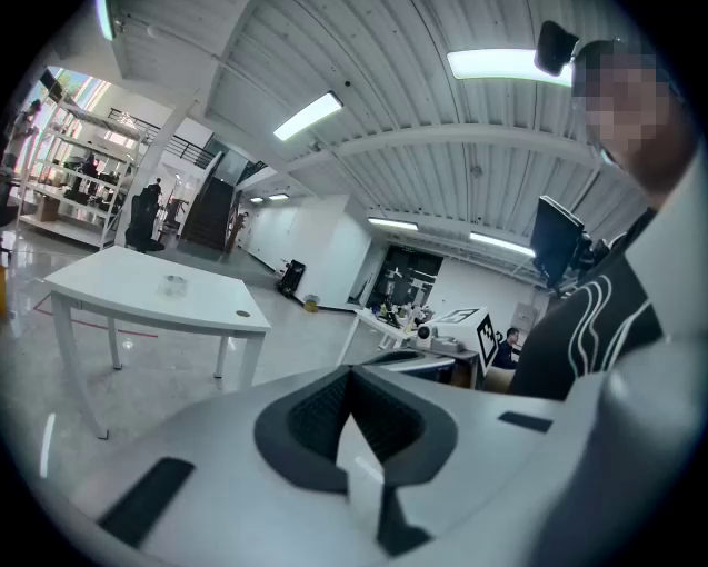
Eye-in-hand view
distance from camera to pixel (201, 350)? (Unit: m) A rough figure will do. Number only.
1.1
distance from camera to pixel (223, 308)? (Unit: m) A rough figure will do. Number only.
0.5
distance from camera to pixel (482, 231)? (Unit: m) A rough figure will do. Number only.
2.5
distance from camera to pixel (425, 167)? (Unit: m) A rough figure will do. Number only.
1.9
distance from camera to pixel (398, 173)? (Unit: m) A rough figure will do. Number only.
2.3
distance from camera to pixel (496, 191)? (Unit: m) A rough figure will do. Number only.
1.6
What's the depth to pixel (203, 356)? (Unit: m) A rough figure will do. Number only.
1.1
